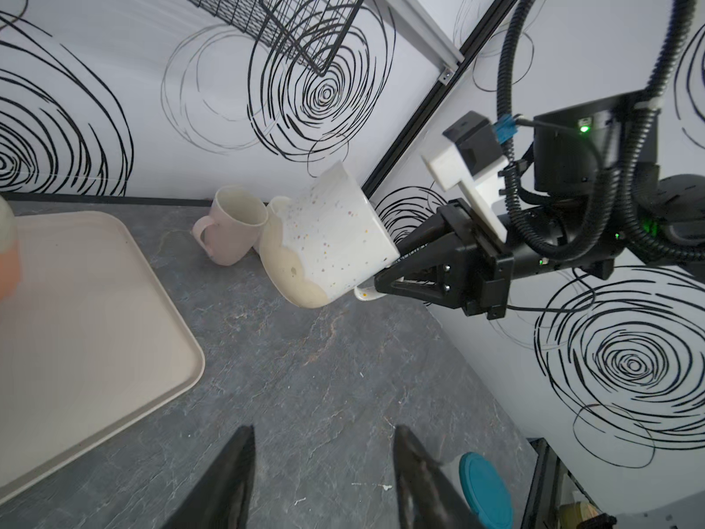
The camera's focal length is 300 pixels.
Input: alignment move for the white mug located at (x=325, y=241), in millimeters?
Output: right 3 millimeters; up 9 millimeters
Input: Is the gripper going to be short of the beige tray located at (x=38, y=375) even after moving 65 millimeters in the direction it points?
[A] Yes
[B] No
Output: [A] Yes
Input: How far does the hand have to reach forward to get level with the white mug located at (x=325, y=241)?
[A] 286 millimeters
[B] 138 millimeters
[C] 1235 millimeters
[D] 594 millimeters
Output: [B] 138 millimeters
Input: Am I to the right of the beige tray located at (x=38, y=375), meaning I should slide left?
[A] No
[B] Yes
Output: [B] Yes
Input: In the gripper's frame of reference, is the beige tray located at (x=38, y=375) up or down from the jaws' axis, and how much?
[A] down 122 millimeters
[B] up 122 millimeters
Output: [A] down 122 millimeters
